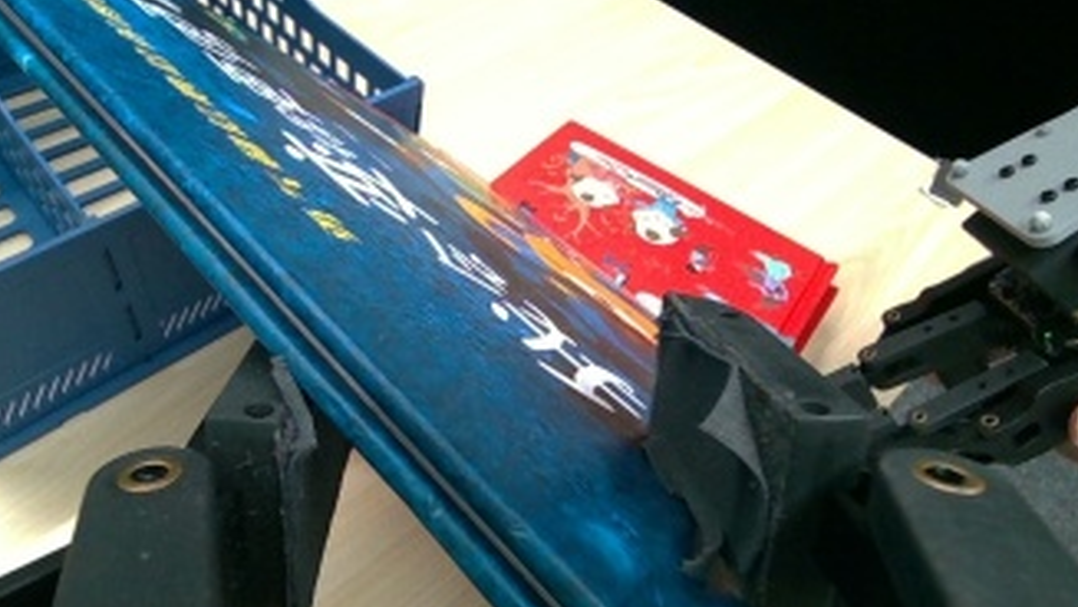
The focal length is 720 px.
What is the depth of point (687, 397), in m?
0.092
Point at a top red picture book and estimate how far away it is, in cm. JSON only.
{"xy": [657, 232], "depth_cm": 38.3}
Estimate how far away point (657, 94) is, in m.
0.520
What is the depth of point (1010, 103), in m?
0.987
